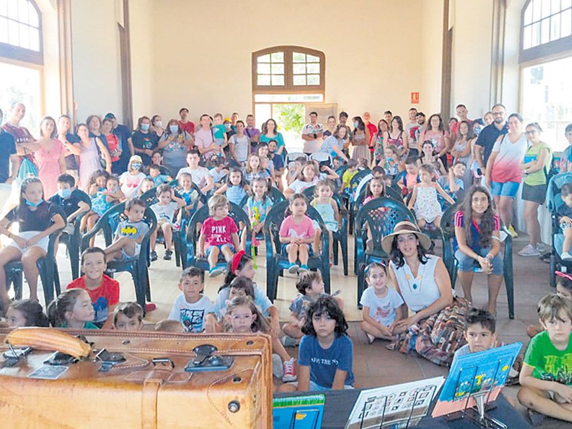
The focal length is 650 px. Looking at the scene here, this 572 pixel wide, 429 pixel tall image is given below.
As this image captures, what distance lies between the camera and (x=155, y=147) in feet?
33.2

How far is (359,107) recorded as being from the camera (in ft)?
45.4

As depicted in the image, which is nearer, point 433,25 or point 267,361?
point 267,361

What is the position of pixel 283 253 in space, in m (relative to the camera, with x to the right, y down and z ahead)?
(-0.02, 0.30, 4.99)

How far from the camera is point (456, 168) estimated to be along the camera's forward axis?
7430 millimetres

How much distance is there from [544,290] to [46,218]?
3961 mm

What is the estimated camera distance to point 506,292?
17.1ft

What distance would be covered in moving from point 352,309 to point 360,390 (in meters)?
2.80

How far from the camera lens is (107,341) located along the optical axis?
1.51 metres

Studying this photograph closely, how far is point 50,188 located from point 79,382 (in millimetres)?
6240

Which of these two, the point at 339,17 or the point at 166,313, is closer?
the point at 166,313

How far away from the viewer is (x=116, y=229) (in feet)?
17.8

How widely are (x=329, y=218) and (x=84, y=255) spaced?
2.48m

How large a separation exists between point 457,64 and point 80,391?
10.5 meters

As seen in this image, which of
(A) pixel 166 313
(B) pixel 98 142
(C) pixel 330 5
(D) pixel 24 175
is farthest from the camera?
(C) pixel 330 5

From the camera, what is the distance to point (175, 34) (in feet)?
44.8

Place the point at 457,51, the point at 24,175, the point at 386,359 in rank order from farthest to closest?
1. the point at 457,51
2. the point at 24,175
3. the point at 386,359

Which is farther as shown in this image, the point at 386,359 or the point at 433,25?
the point at 433,25

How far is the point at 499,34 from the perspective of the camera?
8.74m

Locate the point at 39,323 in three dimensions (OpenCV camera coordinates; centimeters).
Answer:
(-123, 54, 331)

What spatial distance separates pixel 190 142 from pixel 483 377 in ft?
29.5

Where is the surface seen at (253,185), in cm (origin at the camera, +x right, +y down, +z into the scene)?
(-31, -28, 627)

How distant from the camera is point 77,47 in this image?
28.8 ft
